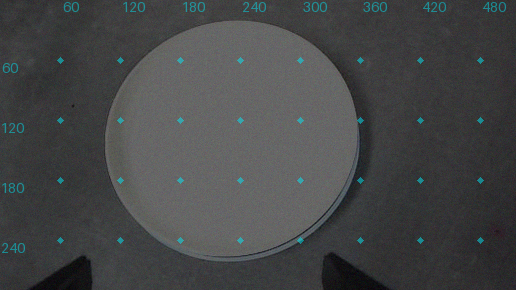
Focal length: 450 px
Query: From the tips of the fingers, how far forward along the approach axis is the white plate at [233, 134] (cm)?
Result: 26.9 centimeters.
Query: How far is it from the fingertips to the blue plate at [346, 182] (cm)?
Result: 23.6 centimeters.
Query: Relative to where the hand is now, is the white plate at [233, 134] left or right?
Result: Right.
